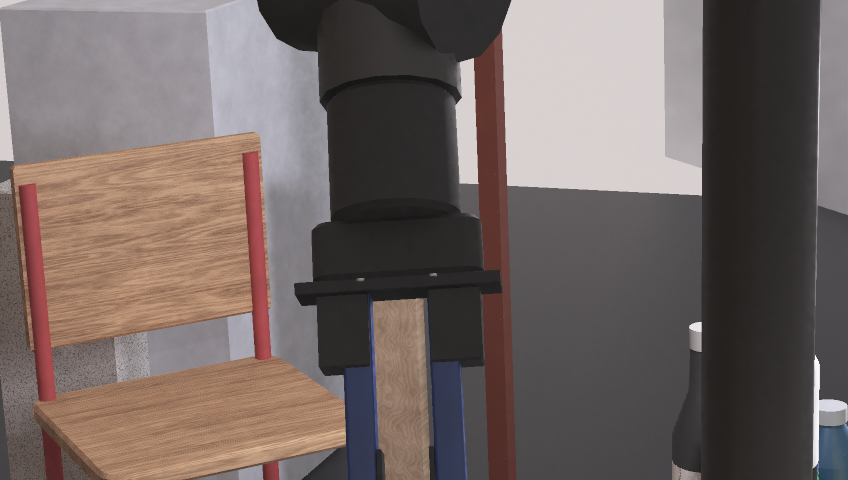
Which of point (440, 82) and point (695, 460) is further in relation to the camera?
point (695, 460)

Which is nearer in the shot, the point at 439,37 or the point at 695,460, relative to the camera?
the point at 439,37

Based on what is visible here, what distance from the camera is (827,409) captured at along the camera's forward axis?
1.67m

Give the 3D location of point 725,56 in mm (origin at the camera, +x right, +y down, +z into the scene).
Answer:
(173, -105, 1144)

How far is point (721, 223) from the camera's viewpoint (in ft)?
3.84

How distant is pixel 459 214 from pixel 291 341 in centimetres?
309.4

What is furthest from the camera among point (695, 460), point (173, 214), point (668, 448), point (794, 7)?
point (668, 448)

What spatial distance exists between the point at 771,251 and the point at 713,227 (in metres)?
0.04

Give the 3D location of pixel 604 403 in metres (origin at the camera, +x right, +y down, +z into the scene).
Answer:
(0.404, 0.366, 4.463)

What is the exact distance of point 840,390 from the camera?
4480mm

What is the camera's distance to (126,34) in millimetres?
3656

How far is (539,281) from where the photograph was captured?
5.42 metres

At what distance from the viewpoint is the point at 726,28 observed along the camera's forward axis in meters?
1.14

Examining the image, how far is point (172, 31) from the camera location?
3620mm

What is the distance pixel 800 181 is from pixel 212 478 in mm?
2799

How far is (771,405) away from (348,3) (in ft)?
1.31

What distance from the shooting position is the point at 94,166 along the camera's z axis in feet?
10.50

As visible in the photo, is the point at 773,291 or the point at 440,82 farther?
the point at 773,291

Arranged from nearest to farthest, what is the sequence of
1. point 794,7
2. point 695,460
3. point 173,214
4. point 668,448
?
1. point 794,7
2. point 695,460
3. point 173,214
4. point 668,448

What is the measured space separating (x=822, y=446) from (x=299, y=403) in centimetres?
160.2

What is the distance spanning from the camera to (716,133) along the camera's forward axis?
116.0cm

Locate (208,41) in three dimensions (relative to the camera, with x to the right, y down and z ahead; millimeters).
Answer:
(-389, -359, 3601)

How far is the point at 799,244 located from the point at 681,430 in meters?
0.50
